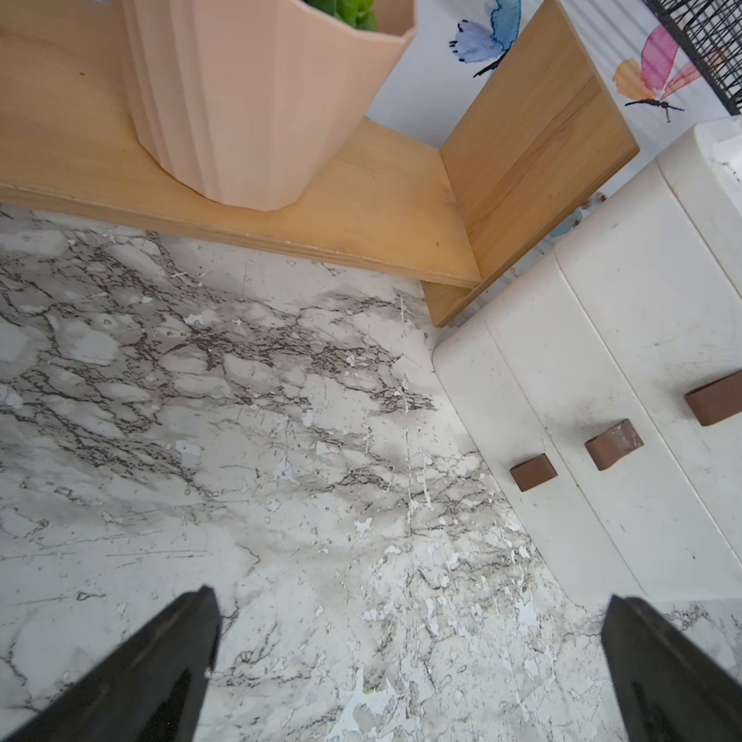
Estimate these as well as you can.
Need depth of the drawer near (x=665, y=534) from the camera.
27.2 centimetres
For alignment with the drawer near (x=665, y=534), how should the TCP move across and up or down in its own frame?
16.7 centimetres to the right, 12.0 centimetres down
